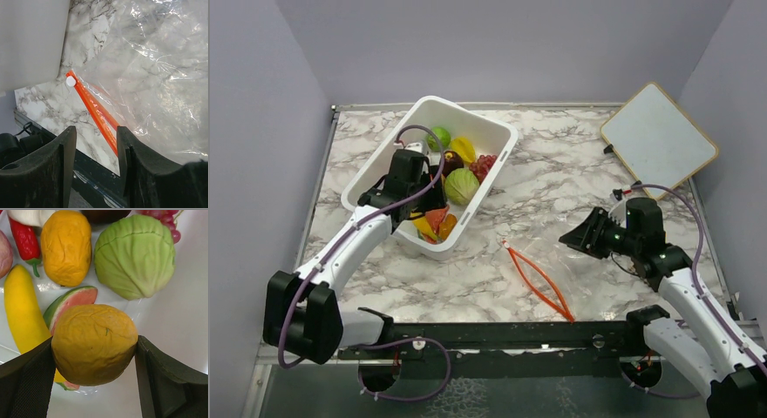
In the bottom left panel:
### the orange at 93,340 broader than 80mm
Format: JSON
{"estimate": false}

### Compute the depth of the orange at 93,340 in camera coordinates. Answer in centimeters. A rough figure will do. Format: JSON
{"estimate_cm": 11}

